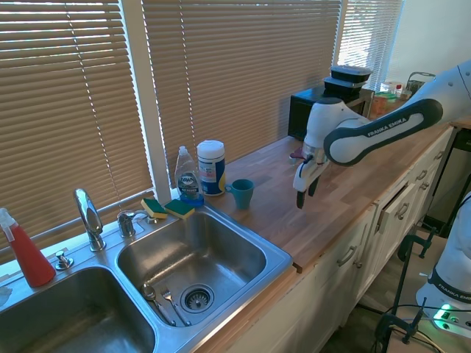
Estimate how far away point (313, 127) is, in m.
0.82
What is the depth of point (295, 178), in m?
0.86
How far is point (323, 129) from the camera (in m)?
0.81
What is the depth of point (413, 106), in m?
0.63
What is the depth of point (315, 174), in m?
0.92
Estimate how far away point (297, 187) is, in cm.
87.1
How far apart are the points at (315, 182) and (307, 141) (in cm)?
18.8
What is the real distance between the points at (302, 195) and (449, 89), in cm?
45.5
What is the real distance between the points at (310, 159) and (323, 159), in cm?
3.6
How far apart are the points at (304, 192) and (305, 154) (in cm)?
11.9
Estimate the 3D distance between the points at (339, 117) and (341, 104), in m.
0.04
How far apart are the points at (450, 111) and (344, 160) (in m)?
0.23
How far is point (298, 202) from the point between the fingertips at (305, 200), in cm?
5.4
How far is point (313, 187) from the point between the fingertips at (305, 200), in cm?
5.4
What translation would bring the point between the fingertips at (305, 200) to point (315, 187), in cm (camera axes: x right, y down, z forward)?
3.6, -4.2, 0.3
